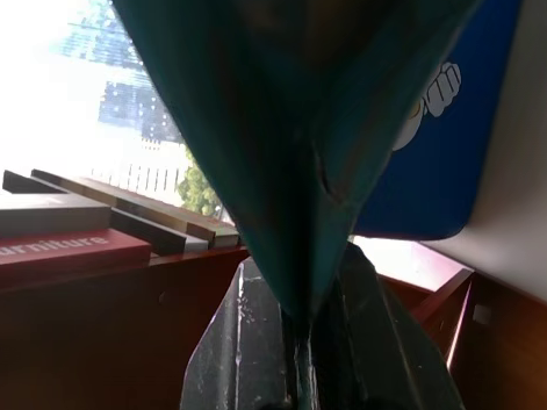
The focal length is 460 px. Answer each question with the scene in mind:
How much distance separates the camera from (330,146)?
0.211ft

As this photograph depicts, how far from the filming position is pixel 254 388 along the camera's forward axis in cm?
5.9

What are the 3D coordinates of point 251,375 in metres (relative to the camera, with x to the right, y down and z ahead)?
(-0.003, 0.023, 0.060)

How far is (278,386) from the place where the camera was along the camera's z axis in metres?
0.06

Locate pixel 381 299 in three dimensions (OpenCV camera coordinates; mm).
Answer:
(17, 15, 72)

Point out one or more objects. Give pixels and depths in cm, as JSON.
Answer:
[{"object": "teal book", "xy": [300, 105], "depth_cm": 6.7}]

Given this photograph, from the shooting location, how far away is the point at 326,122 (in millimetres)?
66

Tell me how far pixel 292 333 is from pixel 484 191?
466 mm

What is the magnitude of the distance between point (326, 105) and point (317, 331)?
3.5cm

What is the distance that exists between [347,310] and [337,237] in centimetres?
1.2

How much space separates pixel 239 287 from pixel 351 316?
19 millimetres

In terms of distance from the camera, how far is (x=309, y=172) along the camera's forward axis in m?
0.07

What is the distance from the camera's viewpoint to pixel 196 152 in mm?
63

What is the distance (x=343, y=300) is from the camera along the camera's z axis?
7.1cm

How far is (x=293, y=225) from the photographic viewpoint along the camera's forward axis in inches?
2.57
